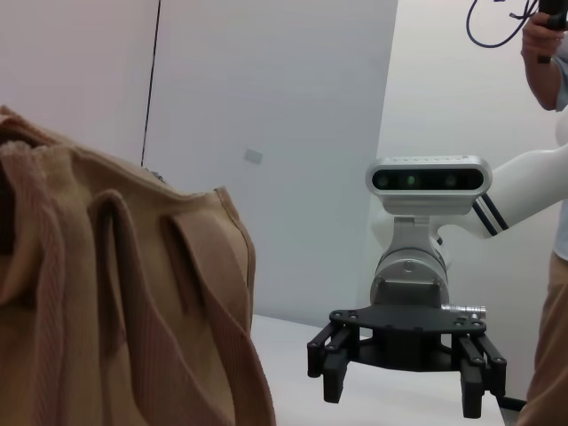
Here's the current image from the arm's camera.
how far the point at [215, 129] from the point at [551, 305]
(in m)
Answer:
around 0.77 m
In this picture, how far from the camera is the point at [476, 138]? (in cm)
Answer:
around 172 cm
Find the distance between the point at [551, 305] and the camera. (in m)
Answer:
around 1.12 m
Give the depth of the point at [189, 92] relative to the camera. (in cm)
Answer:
around 101 cm
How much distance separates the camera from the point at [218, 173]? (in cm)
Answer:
around 100 cm
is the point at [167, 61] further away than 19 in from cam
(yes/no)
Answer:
yes
